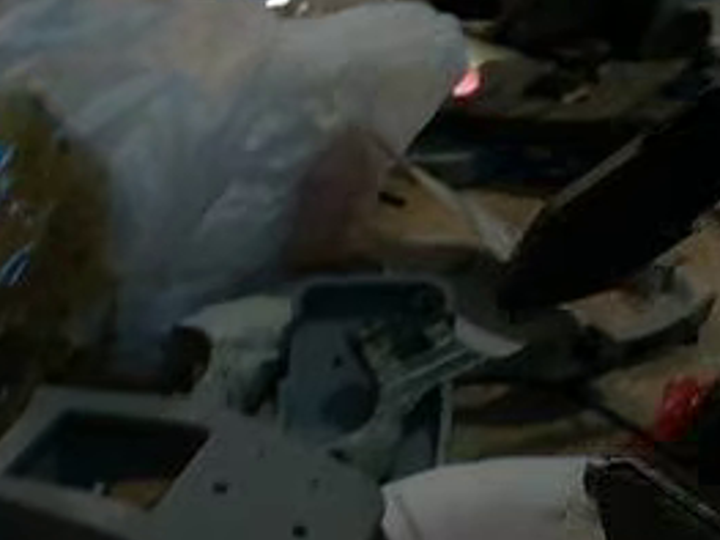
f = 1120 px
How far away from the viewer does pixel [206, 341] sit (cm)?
roughly 30.5 centimetres
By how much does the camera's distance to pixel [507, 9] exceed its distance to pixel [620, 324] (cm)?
roughly 27.3 centimetres
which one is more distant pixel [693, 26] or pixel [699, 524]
pixel [693, 26]
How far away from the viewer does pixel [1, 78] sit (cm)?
roughly 28.2 centimetres
